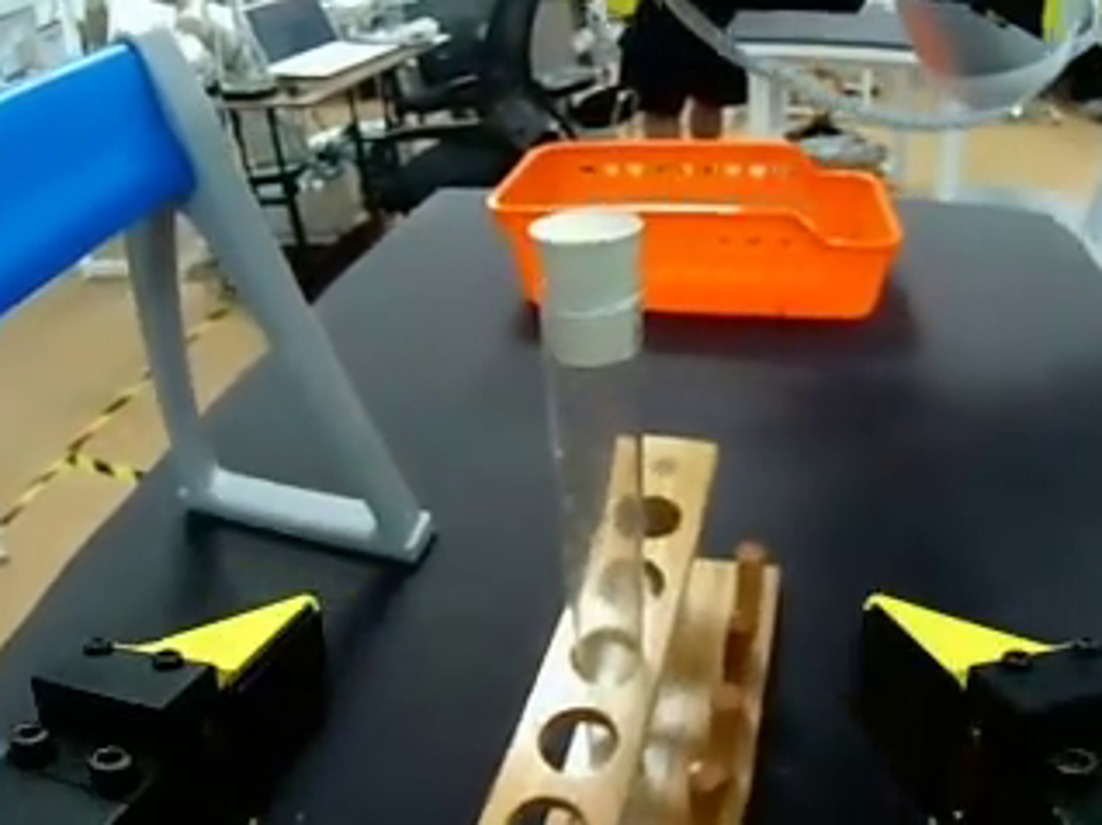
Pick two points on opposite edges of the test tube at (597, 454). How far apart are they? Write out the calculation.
Real size ≈ 1.8 cm
Edge pixels: (552, 454), (642, 454)
Size in pixels = 642 - 552 = 90 px
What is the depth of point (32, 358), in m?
2.235
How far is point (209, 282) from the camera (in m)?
2.606
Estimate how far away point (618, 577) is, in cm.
16.3
